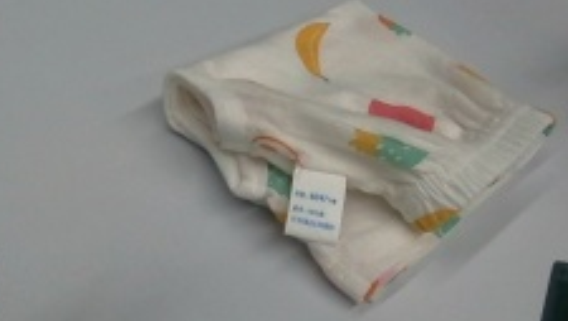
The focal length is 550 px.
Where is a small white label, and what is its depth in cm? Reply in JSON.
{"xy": [316, 205], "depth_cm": 20.9}
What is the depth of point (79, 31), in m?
0.30
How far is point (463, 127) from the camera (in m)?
0.25
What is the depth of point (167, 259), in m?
0.20
